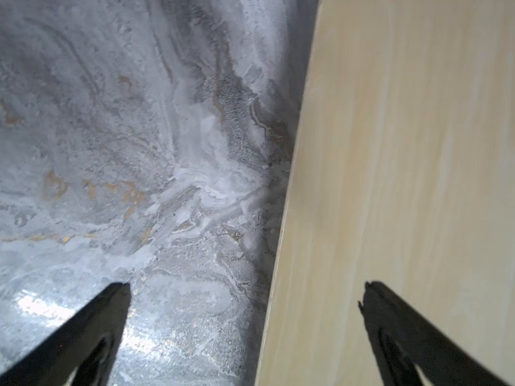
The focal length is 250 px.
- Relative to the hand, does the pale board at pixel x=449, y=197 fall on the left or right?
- Right.
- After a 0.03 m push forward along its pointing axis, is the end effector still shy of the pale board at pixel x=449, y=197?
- Yes.
